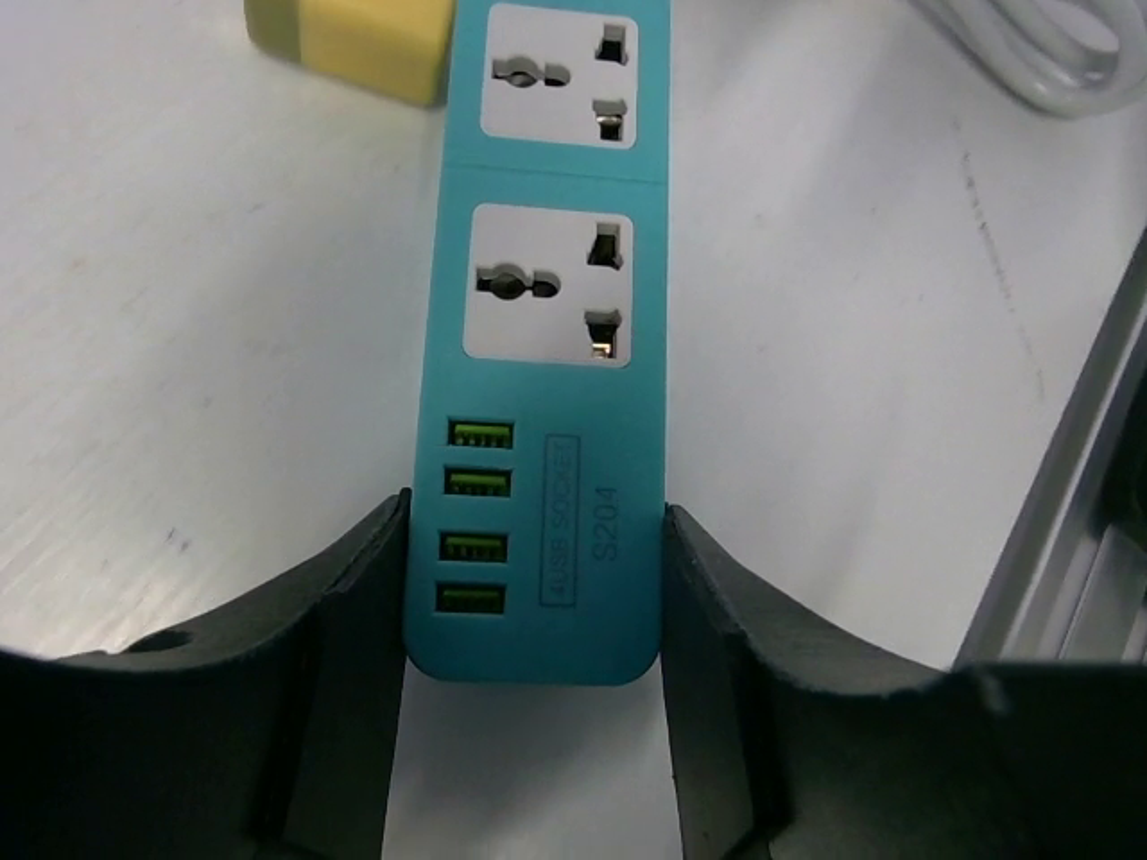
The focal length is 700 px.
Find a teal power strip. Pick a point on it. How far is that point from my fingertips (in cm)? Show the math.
Where the fingertips would meet: pixel (542, 518), depth ≈ 14.9 cm
Teal power strip: pixel (540, 470), depth ≈ 13.5 cm
Forward = object depth - fingertip depth = 13.5 - 14.9 = -1.4 cm
Right of the fingertips ≈ 0.0 cm
Down from the fingertips ≈ -1.1 cm
Distance = sqrt(forward^2 + right^2 + down^2) = sqrt((-1.4)^2 + 0.0^2 + (-1.1)^2) = 1.8 cm
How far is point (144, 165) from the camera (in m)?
0.16
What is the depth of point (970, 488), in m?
0.21
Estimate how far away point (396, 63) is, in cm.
16.4
